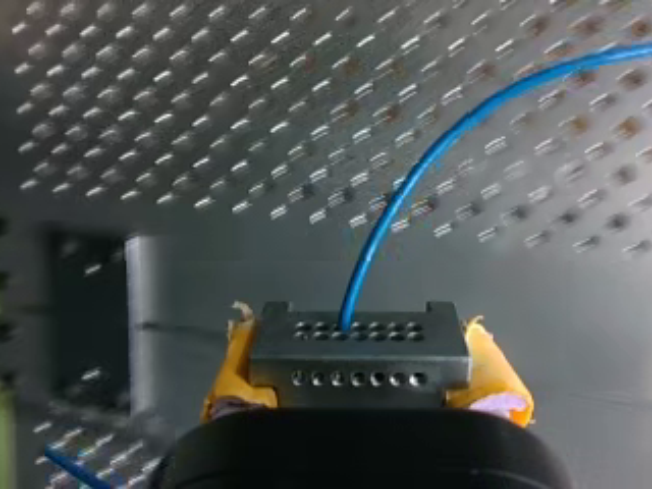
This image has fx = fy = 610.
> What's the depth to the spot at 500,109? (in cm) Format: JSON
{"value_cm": 26.2}
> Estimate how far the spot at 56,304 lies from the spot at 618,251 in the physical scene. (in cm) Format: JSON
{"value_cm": 28.2}
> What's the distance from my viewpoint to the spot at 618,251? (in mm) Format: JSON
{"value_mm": 258}
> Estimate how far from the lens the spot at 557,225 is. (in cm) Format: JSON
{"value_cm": 26.3}
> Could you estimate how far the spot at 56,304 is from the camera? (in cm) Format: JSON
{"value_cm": 33.6}
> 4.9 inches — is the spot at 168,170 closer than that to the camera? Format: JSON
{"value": false}
